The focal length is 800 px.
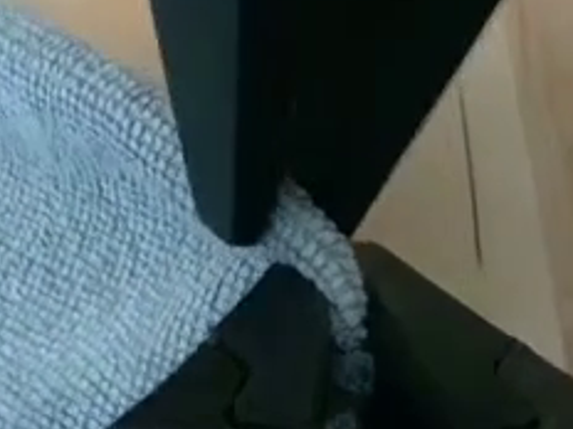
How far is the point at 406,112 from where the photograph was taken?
0.099 m

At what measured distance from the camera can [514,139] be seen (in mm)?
153

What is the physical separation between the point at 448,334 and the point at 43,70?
0.299 feet

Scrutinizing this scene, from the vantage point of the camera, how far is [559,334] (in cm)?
14.0

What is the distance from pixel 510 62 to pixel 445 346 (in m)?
0.099

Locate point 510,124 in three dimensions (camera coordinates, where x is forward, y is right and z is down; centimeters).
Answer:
(15.5, 4.3, -1.8)

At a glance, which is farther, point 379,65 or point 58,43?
point 58,43

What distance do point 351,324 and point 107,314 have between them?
4.9 cm

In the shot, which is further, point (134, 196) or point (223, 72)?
point (134, 196)

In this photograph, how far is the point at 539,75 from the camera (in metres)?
0.158

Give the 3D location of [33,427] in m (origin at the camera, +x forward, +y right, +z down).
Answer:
(0.125, -0.039, 0.032)

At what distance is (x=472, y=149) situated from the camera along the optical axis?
0.503ft

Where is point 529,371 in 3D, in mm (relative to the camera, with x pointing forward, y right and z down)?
(71, 21, 13)

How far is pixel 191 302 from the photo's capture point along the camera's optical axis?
120mm

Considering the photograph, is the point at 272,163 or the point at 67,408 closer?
the point at 272,163

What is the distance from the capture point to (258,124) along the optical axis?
9.1cm

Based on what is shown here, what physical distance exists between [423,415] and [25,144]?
9.3 centimetres

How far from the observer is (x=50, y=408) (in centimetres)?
12.5

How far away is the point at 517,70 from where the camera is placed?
0.159 m

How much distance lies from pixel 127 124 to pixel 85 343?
0.035m

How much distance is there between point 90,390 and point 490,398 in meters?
0.075
